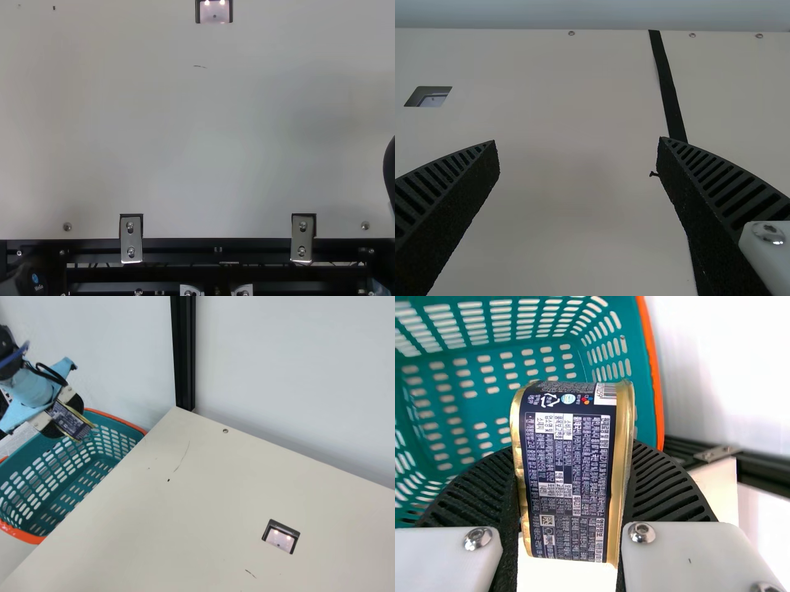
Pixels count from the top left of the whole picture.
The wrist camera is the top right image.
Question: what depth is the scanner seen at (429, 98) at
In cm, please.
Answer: About 40.4 cm.

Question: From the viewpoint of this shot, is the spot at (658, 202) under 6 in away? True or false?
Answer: False.

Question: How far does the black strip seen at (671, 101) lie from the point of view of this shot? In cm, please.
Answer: About 39.0 cm.

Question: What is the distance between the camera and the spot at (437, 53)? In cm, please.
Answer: About 48.4 cm.

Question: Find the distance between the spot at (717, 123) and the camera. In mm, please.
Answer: About 362 mm.

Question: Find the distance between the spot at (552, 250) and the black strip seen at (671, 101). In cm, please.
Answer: About 28.2 cm.

